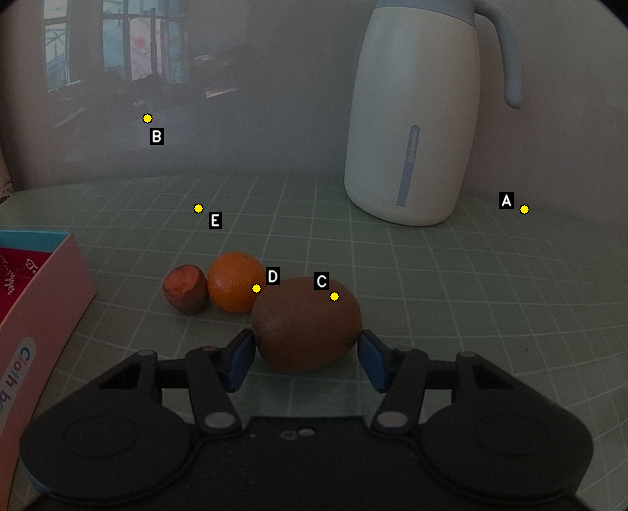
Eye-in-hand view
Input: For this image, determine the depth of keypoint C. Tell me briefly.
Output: Close to 14.7cm.
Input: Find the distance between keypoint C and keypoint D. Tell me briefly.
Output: About 5.4cm apart.
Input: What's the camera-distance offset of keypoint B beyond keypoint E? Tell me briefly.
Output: 4.9cm.
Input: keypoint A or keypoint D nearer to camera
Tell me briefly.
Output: Closer: keypoint D
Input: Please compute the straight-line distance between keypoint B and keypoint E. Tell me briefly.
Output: Roughly 20.3cm.
